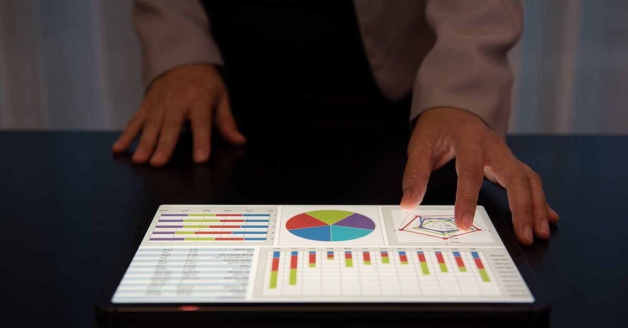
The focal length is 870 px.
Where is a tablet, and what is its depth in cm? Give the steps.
Pixel: (320, 264)
Edge pixels: (122, 261), (530, 268)
Span in the image = √((530 − 122)² + (268 − 261)²) = 408 px
Physical span ≈ 27.5 cm
Depth = focal length × physical span ÷ span in the image = 870 × 27.5 ÷ 408 = 58.6 cm
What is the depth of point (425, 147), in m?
0.764
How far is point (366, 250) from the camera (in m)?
0.606
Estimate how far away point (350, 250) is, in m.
0.606
